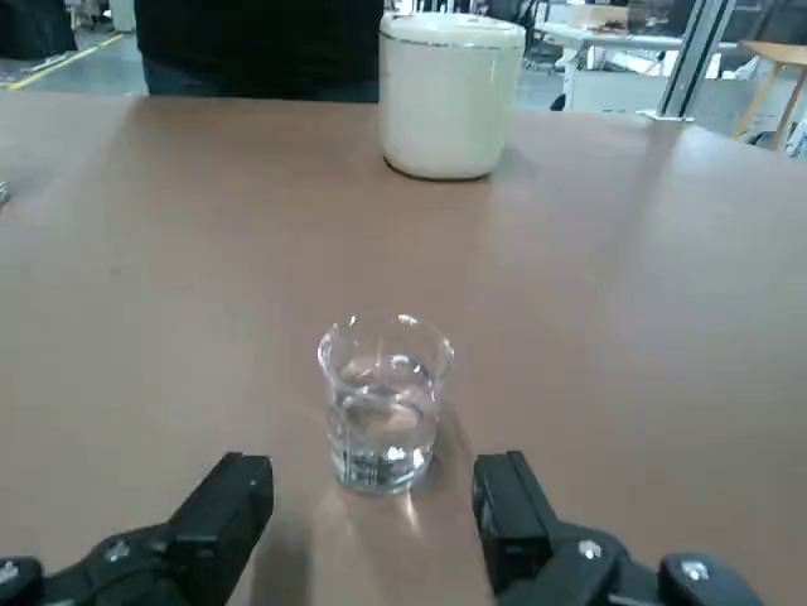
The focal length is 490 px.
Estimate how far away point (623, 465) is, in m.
0.218
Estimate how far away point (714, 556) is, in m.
0.185
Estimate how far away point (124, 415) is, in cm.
22.0
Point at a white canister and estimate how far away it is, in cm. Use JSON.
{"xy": [449, 66], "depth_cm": 42.0}
